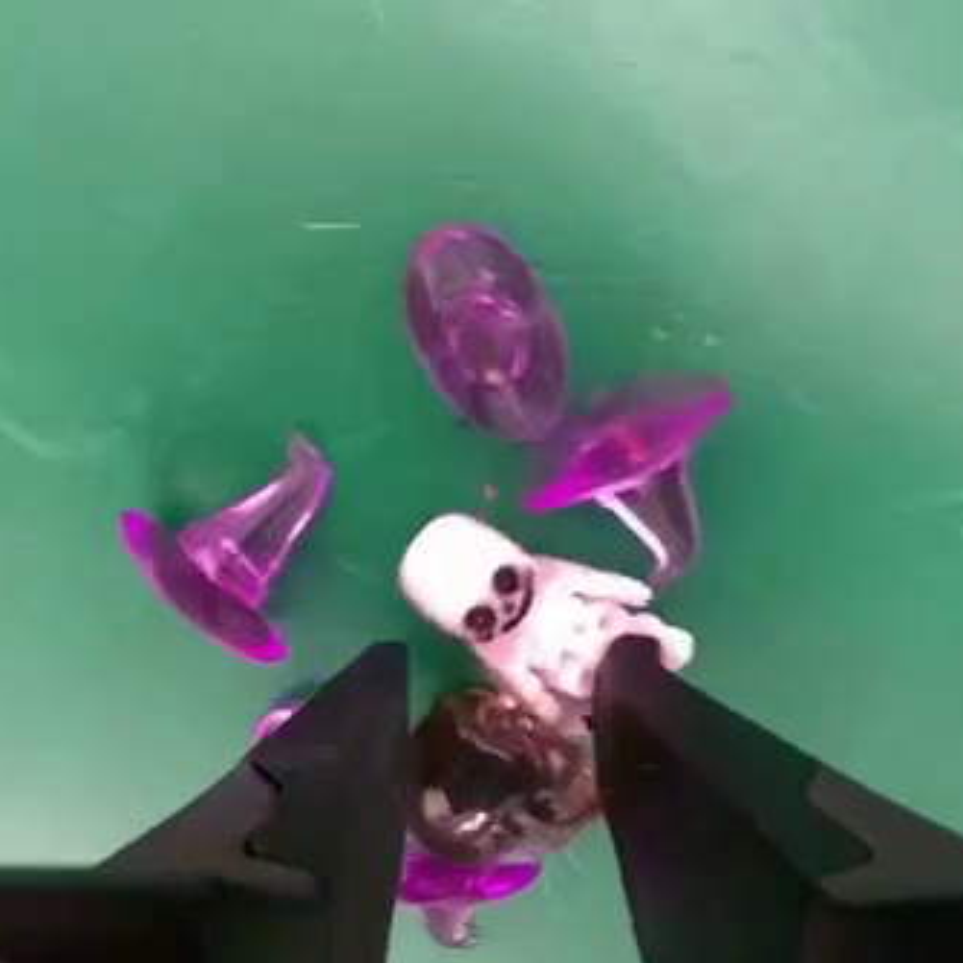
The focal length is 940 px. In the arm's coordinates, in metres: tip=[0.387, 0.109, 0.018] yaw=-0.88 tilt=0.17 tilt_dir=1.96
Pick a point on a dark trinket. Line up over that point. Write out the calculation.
Dark trinket: pixel (491, 777)
Going straight down, the gripper lands at: (508, 682)
Gap right in the picture: about -0.002 m
Gap up in the picture: about -0.005 m
Picture right, in the arm's axes = (cos(yaw), sin(yaw)) = (cos(-0.88), sin(-0.88)) = (0.637, -0.771)
Picture up, in the arm's axes = (-sin(yaw), cos(yaw)) = (0.771, 0.637)
Move = gap right * picture right + gap up * picture up = -0.002 * (0.637, -0.771) + (-0.005) * (0.771, 0.637) = (-0.005, -0.002) m
Target = tip + move = (0.387, 0.109) + (-0.005, -0.002) = (0.382, 0.107) m
Length of the move = sqrt((-0.005)^2 + (-0.002)^2) = 0.005 m
Already lined up (within 0.02 m)? 0.005 < 0.02, so yes
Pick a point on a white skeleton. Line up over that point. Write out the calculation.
White skeleton: pixel (514, 601)
Going straight down, the gripper lands at: (508, 682)
Gap right in the picture: about 0.001 m
Gap up in the picture: about 0.014 m
Picture right, in the arm's axes = (cos(yaw), sin(yaw)) = (cos(-0.88), sin(-0.88)) = (0.637, -0.771)
Picture up, in the arm's axes = (-sin(yaw), cos(yaw)) = (0.771, 0.637)
Move = gap right * picture right + gap up * picture up = 0.001 * (0.637, -0.771) + 0.014 * (0.771, 0.637) = (0.011, 0.008) m
Target = tip + move = (0.387, 0.109) + (0.011, 0.008) = (0.398, 0.117) m
Length of the move = sqrt(0.011^2 + 0.008^2) = 0.014 m
Already lined up (within 0.02 m)? 0.014 < 0.02, so yes
